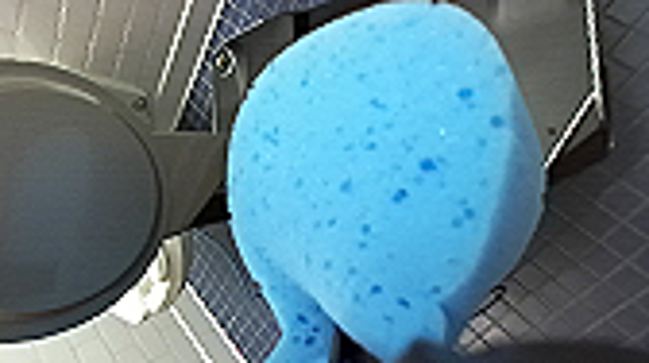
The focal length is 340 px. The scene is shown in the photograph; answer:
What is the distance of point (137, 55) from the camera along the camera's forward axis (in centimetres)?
113.1

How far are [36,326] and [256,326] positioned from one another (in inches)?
40.08

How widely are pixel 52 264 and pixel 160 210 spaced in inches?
2.27

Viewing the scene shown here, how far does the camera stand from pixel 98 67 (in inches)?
41.59

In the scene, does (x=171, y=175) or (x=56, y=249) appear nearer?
(x=56, y=249)

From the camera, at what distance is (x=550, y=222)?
24.86 inches

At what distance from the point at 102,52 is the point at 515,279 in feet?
4.20

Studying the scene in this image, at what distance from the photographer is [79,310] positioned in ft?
0.54

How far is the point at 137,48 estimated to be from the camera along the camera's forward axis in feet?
3.68

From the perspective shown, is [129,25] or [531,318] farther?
[129,25]

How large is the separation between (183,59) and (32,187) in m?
1.20

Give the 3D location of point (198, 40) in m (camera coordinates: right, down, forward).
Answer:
(-0.399, -0.494, 1.153)

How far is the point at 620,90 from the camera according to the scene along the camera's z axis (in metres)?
0.56

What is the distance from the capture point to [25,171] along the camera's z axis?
150 millimetres

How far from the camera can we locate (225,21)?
3.515 ft

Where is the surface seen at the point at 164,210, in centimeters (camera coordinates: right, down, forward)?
(-9.1, 1.6, 20.2)

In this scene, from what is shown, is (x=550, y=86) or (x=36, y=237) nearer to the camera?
(x=36, y=237)

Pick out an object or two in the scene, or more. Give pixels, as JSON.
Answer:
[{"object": "sponge", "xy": [388, 183]}]
